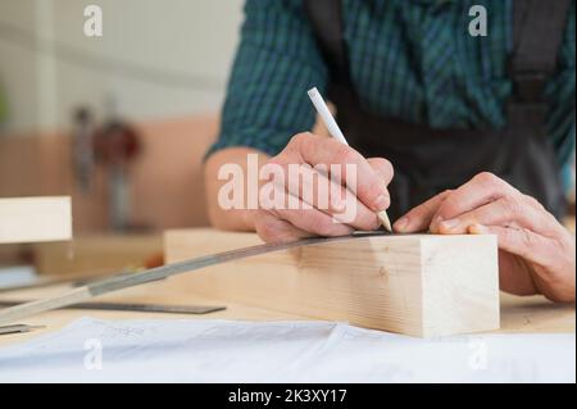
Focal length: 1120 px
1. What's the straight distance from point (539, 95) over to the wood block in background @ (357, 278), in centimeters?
They're about 42.9 cm apart.
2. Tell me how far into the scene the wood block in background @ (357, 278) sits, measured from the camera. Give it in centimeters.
I'd say 110.8 cm.
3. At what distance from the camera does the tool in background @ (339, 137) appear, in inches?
The depth is 42.2 in.
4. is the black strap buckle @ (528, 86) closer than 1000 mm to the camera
No
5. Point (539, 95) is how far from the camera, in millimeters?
Point (539, 95) sits about 1392 mm away.
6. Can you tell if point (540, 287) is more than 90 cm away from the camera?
Yes
